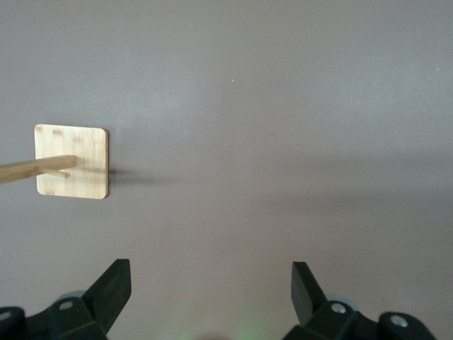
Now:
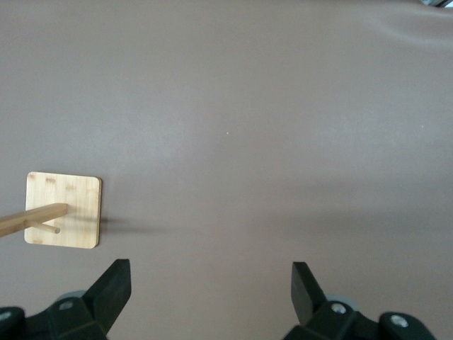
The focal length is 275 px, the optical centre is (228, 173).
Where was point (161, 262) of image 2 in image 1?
[169, 211]
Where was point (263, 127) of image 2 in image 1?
[269, 73]
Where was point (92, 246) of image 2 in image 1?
[102, 197]
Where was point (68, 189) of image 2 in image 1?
[75, 141]
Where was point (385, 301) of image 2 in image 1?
[389, 247]
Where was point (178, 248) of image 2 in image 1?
[185, 198]
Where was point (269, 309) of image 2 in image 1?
[275, 255]
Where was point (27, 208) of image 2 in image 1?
[37, 157]
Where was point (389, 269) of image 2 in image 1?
[394, 217]
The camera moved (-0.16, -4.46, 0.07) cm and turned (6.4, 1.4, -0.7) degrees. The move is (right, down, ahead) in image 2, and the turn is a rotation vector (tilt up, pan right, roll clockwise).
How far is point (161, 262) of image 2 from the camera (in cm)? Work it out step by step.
Same point in image 1: (169, 211)
Lens distortion: small
Without the rotation = (169, 211) rotated by (-6.4, -1.4, 0.7) degrees = (160, 242)
Shift in y = 242 - 262 = -20 px
Pixels from centre = 242 - 173 = 69 px
Depth = (focal length · move down - pixels from centre · move ahead) / shift = (275 · (-4.46) - 69 · 0.07) / (-20) = (-1226.5 - 4.83) / (-20) = -1231.33 / (-20) = 61.6 cm
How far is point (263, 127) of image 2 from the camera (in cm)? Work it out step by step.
Same point in image 1: (269, 73)
Lens distortion: small
Without the rotation = (269, 73) rotated by (-6.4, -1.4, 0.7) degrees = (262, 107)
Shift in y = 107 - 127 = -20 px
Pixels from centre = 107 - 173 = -66 px
Depth = (focal length · move down - pixels from centre · move ahead) / shift = (275 · (-4.46) - (-66) · 0.07) / (-20) = (-1226.5 - (-4.62)) / (-20) = -1221.88 / (-20) = 61.1 cm
